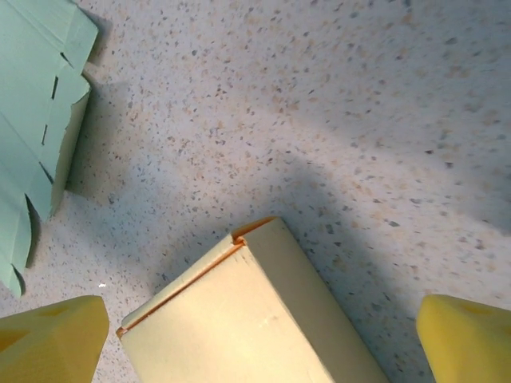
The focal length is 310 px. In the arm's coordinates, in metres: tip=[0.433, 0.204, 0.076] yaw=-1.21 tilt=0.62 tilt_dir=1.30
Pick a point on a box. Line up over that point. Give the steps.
Box: at (255, 318)
Spot straight below the gripper: (328, 254)
Error right in the picture ≈ -0.017 m
Error up in the picture ≈ -0.018 m
Picture right, in the arm's axes = (cos(yaw), sin(yaw)) = (cos(-1.21), sin(-1.21)) = (0.353, -0.936)
Picture up, in the arm's axes = (-sin(yaw), cos(yaw)) = (0.936, 0.353)
Move = error right · picture right + error up · picture up = -0.017 · (0.353, -0.936) + (-0.018) · (0.936, 0.353) = (-0.023, 0.010) m
Goal = tip + move = (0.433, 0.204) + (-0.023, 0.010) = (0.410, 0.214) m
Length of the move = √((-0.023)² + 0.010²) = 0.025 m
Lined up before the move (within 0.02 m)? 0.025 ≥ 0.02, so no
